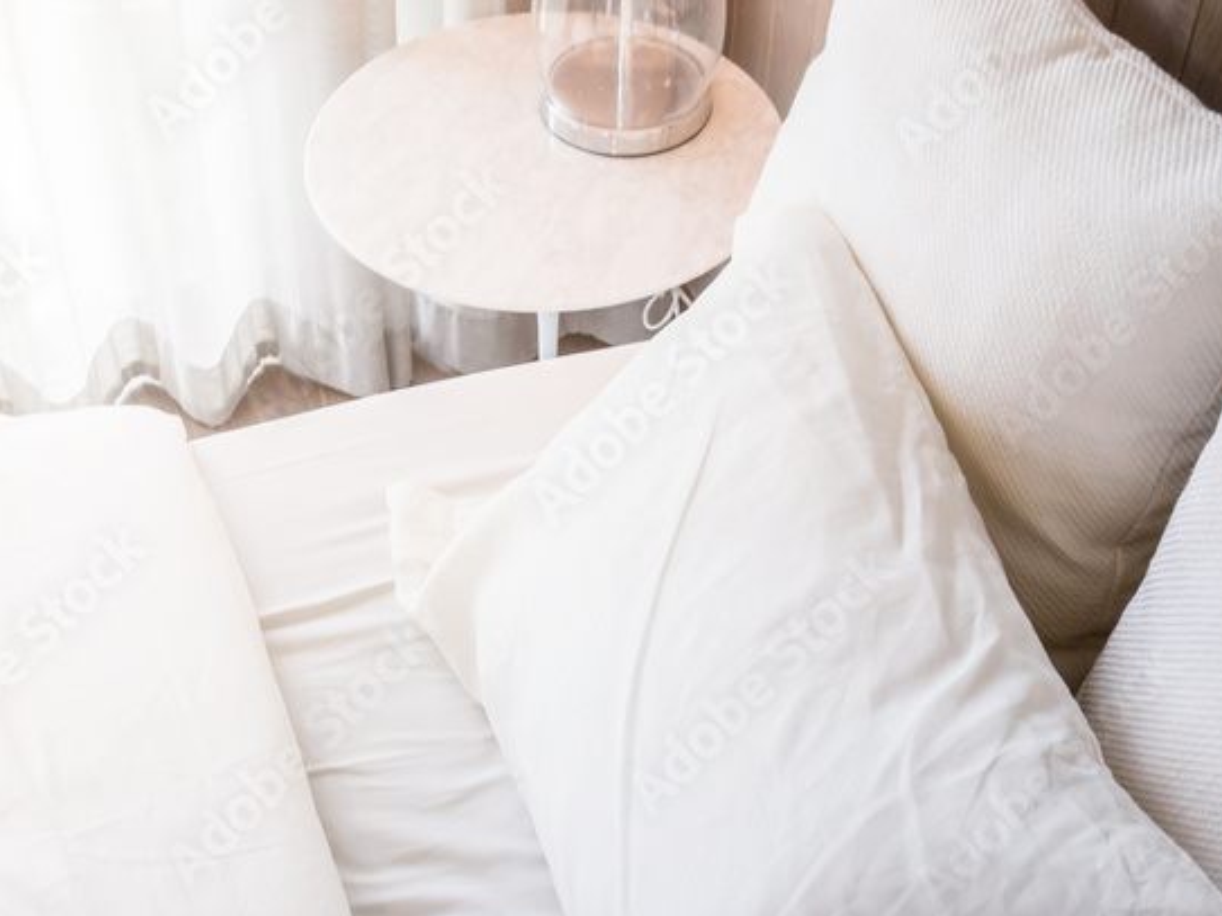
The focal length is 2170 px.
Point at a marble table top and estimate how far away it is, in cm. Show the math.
Position in the image: (523, 187)
Opposite edges: (307, 151), (743, 205)
Apparent size = sqrt((743 - 307)^2 + (205 - 151)^2) = 439 px
Actual size: about 43.9 cm
Depth = focal length * actual size / apparent size = 2170 * 43.9 / 439 = 217.0 cm
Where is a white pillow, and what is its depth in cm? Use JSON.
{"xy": [788, 759], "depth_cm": 138.5}
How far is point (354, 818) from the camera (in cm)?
167.6
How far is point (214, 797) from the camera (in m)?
1.613
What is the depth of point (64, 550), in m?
1.774
